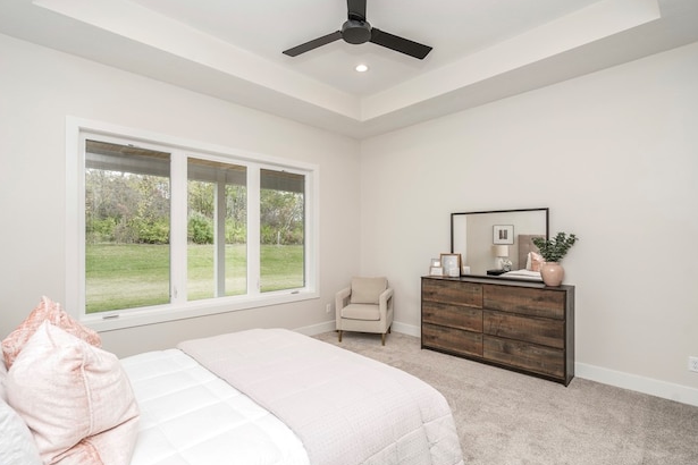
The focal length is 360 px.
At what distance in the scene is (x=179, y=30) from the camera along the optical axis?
115 inches

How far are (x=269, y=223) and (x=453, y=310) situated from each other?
234 cm

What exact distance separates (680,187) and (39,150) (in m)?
5.00

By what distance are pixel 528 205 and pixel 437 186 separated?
3.61 ft

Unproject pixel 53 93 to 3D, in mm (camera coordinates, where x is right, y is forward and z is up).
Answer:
(-2325, 2811, 1095)

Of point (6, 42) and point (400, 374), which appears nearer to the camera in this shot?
point (400, 374)

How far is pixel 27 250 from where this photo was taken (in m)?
2.69

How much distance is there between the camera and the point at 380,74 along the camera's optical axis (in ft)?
12.5

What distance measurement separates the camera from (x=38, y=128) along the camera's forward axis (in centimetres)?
274

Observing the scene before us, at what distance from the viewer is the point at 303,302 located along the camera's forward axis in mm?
4538

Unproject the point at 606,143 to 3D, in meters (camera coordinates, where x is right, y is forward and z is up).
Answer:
(2.29, 3.19, 0.79)

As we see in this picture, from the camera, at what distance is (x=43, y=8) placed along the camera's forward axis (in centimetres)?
234

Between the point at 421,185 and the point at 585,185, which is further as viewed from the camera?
the point at 421,185

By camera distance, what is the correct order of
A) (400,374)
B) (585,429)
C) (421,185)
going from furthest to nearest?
1. (421,185)
2. (585,429)
3. (400,374)

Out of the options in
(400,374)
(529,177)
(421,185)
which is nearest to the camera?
(400,374)

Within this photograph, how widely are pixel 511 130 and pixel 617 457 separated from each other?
294cm

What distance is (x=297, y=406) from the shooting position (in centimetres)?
147

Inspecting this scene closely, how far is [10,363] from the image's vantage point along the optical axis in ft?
4.77

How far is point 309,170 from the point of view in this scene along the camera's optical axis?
4.64 meters

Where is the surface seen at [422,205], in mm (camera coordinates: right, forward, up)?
(941, 4586, 341)

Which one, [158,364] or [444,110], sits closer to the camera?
[158,364]

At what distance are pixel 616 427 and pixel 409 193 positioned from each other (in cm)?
311

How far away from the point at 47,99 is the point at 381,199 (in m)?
3.65
